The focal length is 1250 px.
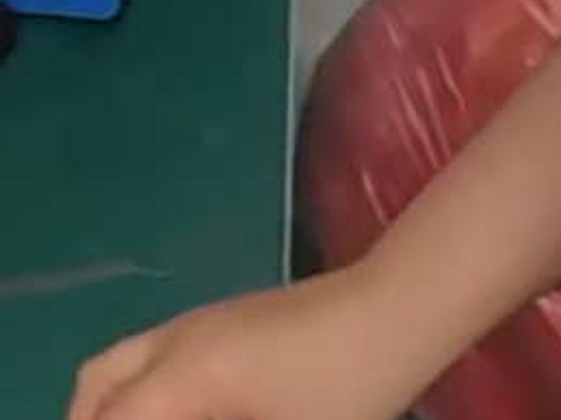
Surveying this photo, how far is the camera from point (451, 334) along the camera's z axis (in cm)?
40.5

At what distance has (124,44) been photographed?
2.031ft

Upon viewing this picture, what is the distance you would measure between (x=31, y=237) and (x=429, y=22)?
73.8cm

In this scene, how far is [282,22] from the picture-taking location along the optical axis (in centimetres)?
64.2

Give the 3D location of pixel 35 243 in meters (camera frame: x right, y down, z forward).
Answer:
(-0.116, 0.016, 0.590)

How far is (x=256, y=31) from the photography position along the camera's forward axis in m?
0.636

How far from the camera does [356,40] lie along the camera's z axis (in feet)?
4.415

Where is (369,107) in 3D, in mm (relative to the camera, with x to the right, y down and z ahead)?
(88, -103, 1245)

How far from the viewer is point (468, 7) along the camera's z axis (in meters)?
1.257

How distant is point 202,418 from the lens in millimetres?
406

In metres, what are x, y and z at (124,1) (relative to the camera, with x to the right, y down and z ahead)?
(-0.079, -0.106, 0.629)

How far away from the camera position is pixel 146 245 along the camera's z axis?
0.610 metres

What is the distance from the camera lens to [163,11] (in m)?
0.632
